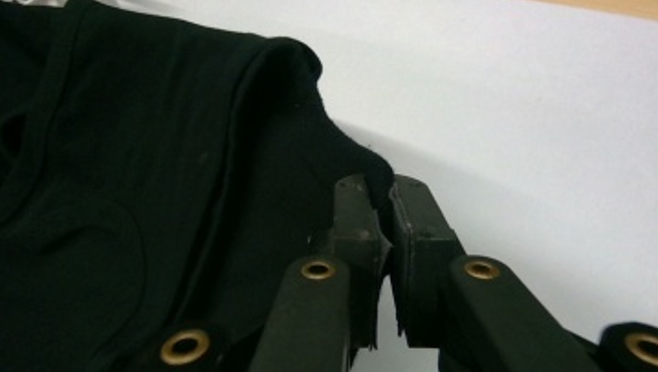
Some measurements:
foreground pick, the point at x=420, y=266 vs the point at x=360, y=180: The point at x=420, y=266.
depth gap the point at x=618, y=90 vs the point at x=132, y=248: 8 centimetres.
depth of the point at x=41, y=240: 23 centimetres.
the point at x=519, y=273 depth: 23 centimetres.
estimated depth of the point at x=581, y=325: 21 centimetres.
